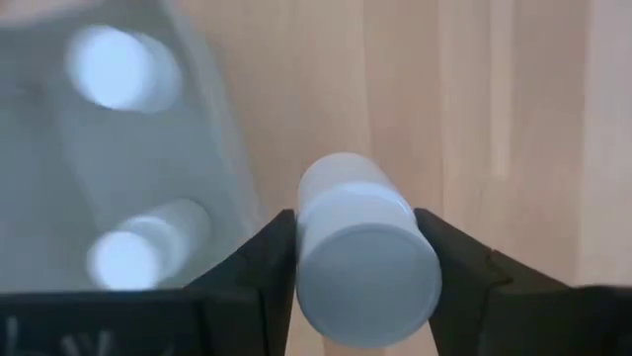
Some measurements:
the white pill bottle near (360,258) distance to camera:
0.072 meters
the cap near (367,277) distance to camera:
0.073 meters
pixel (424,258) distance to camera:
0.073 meters
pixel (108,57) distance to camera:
0.147 meters
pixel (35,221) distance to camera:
0.237 meters
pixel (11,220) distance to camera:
0.238 meters
